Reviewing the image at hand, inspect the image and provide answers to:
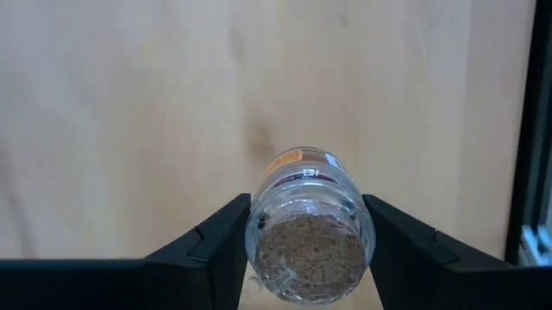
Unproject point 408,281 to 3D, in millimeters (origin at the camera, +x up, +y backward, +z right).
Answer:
(-31, -69, 32)

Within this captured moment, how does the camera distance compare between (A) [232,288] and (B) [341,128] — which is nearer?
(A) [232,288]

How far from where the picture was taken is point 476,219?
0.248 m

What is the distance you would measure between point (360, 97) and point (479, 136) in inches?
4.16

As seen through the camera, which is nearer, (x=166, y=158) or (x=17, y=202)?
(x=166, y=158)

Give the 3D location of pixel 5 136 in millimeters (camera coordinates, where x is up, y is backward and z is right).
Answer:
(20, -262, -259)

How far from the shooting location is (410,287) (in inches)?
2.68

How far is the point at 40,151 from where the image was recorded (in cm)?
26.3

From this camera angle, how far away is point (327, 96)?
0.762ft

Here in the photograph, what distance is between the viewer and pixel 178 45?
9.10 inches

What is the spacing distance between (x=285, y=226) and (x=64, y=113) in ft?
0.884

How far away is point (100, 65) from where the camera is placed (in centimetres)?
24.0

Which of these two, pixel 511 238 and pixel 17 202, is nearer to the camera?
pixel 511 238

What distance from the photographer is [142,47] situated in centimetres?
23.4

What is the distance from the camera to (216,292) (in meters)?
0.063

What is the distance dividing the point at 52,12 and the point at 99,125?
0.324ft

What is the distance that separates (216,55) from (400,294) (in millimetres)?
216
